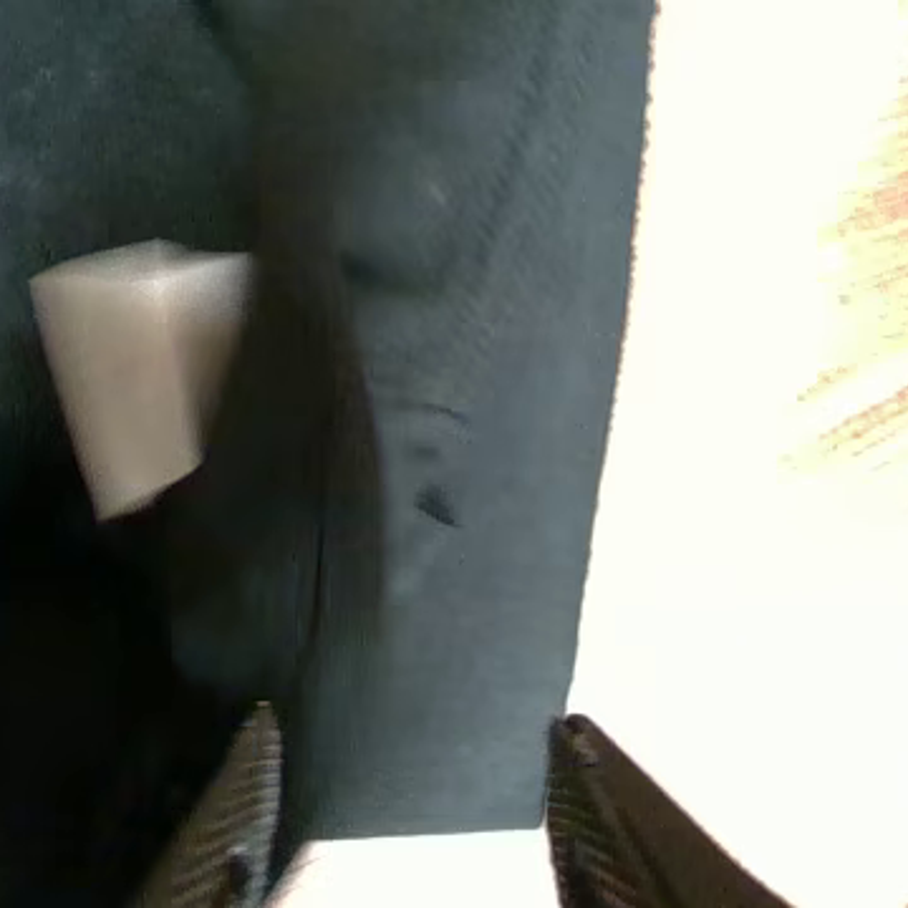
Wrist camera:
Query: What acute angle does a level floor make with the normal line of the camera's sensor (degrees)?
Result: Approx. 67°.
